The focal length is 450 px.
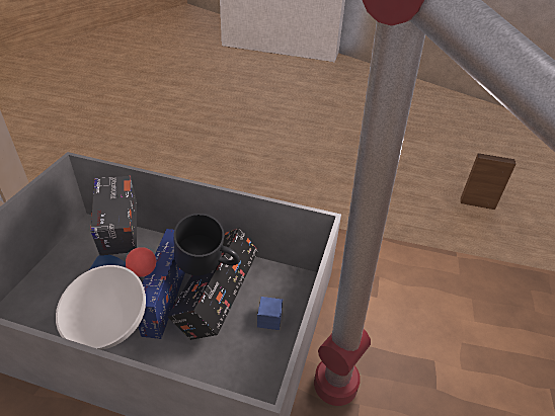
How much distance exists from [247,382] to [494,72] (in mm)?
635

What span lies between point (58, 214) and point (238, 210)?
0.398m

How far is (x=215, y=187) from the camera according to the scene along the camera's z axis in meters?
0.909

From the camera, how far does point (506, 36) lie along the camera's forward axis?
1.050 ft

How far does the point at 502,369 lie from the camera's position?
32.01 inches

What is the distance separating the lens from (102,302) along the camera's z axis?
77.9 cm

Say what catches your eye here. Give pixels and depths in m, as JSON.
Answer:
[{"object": "bowl", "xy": [101, 307], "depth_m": 0.776}, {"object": "block", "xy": [269, 313], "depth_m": 0.835}, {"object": "box", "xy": [161, 288], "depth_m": 0.803}]

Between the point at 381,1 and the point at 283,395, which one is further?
the point at 283,395

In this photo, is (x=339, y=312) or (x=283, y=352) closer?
(x=339, y=312)

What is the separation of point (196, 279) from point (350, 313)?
34.4cm

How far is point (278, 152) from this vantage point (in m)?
2.405

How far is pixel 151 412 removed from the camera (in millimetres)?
690

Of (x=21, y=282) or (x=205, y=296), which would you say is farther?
(x=21, y=282)

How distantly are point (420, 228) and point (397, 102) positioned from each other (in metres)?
1.667

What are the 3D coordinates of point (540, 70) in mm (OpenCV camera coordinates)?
(180, -94, 308)

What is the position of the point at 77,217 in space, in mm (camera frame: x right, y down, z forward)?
(-460, 21, 1053)

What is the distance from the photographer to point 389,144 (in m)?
0.448

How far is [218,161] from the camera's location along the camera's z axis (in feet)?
7.614
